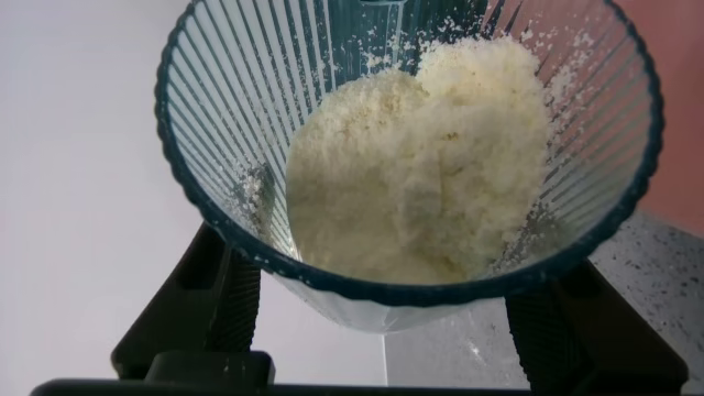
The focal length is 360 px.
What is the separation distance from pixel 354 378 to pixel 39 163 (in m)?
0.730

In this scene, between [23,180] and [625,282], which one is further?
[23,180]

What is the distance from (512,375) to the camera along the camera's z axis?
0.344m

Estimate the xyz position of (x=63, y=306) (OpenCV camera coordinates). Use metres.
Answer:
(-0.431, 0.168, 0.538)

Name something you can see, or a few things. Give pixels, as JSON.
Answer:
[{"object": "ribbed pale blue-green cup", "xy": [243, 110]}]

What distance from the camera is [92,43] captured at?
0.478m

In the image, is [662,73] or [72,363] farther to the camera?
[72,363]

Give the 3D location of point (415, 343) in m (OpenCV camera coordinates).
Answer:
(0.116, 0.243, 0.584)

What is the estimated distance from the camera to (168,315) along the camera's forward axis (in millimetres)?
73

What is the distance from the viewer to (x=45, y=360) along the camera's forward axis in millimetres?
548

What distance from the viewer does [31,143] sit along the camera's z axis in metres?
0.483

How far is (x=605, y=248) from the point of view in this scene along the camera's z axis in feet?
0.665

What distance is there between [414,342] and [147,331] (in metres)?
0.582

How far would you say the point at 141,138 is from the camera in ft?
1.700

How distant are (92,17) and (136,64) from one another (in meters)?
0.075

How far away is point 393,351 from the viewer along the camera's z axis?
0.733m

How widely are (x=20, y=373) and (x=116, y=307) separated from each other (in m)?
0.166

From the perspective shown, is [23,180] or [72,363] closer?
[23,180]
